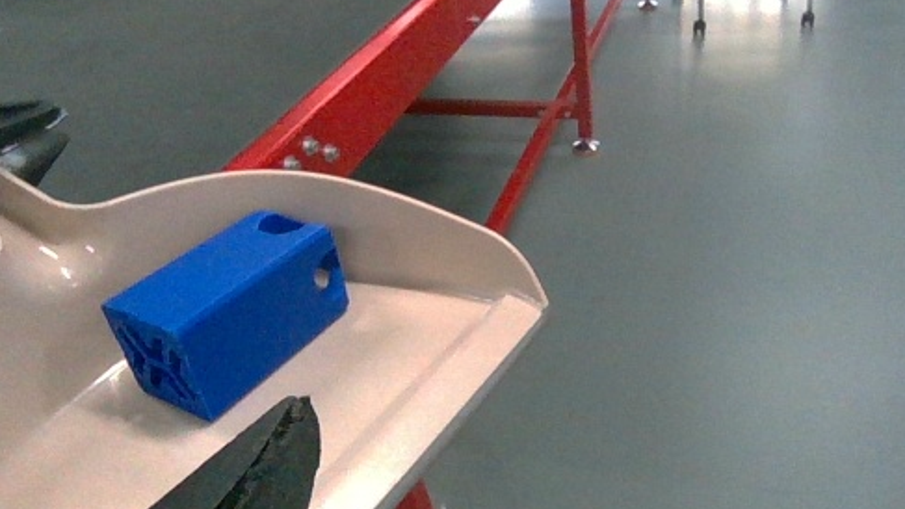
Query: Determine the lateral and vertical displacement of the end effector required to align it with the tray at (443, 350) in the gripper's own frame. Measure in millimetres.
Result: left: 55 millimetres, down: 124 millimetres
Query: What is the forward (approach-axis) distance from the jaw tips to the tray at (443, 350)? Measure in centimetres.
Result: approx. 17.5 centimetres
